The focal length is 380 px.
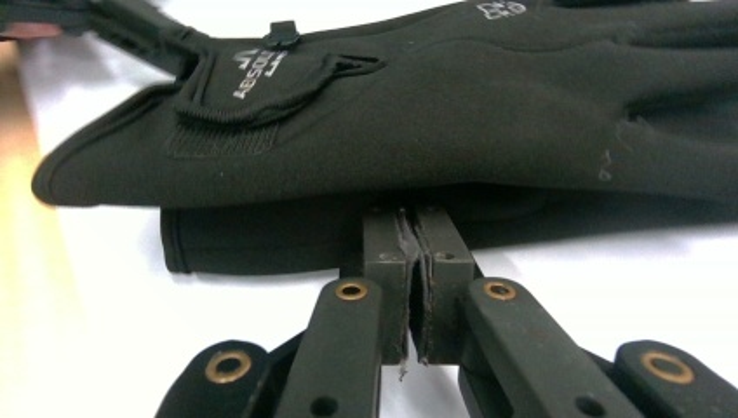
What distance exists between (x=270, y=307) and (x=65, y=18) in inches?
5.63

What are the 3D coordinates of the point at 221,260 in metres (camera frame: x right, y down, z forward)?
(-0.041, 0.015, 0.106)

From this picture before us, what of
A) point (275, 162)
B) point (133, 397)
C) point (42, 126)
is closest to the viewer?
point (275, 162)

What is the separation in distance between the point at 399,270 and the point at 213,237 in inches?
2.22

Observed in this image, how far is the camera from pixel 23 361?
117 mm

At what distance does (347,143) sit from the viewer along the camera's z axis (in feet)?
0.285

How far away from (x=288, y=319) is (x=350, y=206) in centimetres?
3.4

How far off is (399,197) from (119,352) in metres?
0.098

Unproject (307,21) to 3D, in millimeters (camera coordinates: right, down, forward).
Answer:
(-32, -97, 195)

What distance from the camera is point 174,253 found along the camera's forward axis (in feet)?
0.340

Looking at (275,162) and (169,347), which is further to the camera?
(169,347)

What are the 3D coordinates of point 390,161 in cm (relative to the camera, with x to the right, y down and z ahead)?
(0.5, -1.1, 8.6)

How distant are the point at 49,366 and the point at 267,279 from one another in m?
0.075

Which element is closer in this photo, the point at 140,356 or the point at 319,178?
the point at 319,178

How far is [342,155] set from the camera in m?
0.086

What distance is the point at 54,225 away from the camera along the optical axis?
14.1 cm

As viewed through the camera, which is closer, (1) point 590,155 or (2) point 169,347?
(1) point 590,155

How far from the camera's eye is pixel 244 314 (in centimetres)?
10.7

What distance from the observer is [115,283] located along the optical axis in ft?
0.419

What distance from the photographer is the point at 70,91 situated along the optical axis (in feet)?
0.584

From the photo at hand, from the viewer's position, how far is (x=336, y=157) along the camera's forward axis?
0.283 feet

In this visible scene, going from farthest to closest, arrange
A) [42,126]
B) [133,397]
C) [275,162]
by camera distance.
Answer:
[42,126]
[133,397]
[275,162]
